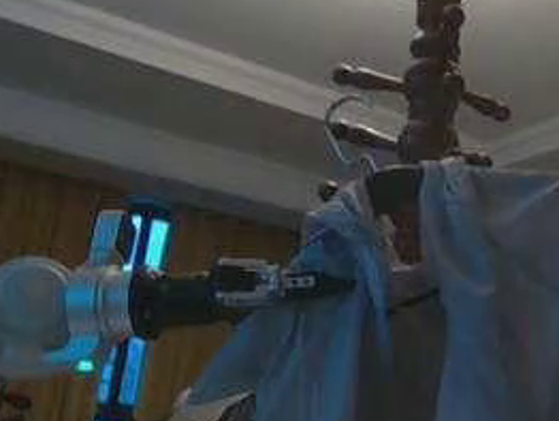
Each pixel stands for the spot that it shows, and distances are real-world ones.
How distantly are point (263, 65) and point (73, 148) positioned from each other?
1.246 m

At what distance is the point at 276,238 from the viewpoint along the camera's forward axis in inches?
232.66

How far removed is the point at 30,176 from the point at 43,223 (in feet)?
0.942

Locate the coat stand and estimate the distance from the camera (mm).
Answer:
(440, 50), 1156 mm

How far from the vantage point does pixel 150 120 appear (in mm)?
4673

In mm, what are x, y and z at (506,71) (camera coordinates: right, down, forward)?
(1007, -618, 3612)

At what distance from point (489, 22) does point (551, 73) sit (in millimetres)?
524

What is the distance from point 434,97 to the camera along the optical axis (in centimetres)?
114.9

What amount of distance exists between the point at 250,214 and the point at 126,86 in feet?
4.753

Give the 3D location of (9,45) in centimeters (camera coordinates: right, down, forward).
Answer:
(-117.5, -72.9, 394.1)

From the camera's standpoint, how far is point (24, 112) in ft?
14.989

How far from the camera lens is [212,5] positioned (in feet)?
11.469

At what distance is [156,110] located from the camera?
14.638ft

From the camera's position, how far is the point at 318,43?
3.680 meters

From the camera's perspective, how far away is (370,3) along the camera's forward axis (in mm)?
3254
